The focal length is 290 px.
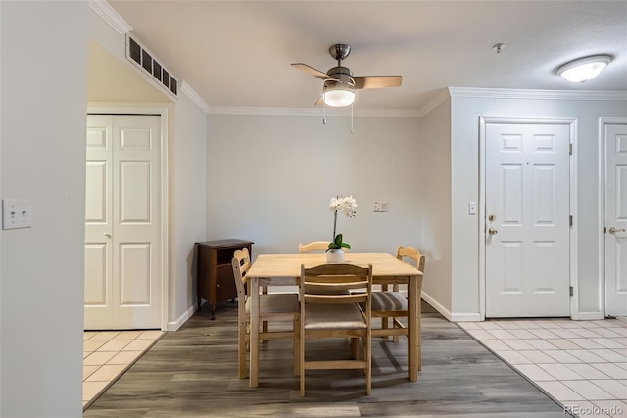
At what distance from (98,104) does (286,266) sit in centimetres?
235

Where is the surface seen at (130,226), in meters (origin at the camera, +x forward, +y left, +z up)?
(2.77, 1.76, -0.17)

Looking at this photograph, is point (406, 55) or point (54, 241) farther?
point (406, 55)

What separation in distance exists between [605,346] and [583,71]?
7.72 ft

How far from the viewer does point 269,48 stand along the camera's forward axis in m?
2.22

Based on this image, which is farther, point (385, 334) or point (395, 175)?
point (395, 175)

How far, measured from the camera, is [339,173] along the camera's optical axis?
3.79 metres

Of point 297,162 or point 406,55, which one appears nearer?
point 406,55

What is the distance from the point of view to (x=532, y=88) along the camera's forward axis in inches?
118

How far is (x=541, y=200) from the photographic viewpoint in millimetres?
3064

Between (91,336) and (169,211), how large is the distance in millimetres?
1354

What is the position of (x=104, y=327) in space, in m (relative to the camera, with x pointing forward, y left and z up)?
(2.79, 2.03, -1.15)

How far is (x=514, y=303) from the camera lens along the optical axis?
10.1 ft

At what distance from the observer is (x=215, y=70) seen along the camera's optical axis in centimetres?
260

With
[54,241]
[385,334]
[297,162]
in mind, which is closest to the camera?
[54,241]

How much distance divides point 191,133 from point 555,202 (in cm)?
402

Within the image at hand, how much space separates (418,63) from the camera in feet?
8.14

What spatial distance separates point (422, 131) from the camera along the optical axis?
377cm

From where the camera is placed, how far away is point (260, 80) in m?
2.82

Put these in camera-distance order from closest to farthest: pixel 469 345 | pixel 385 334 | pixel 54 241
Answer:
pixel 54 241 < pixel 385 334 < pixel 469 345

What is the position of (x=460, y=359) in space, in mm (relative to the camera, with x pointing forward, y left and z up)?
(2271, -1165, -1188)

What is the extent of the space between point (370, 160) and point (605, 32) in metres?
2.29

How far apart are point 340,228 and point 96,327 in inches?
110
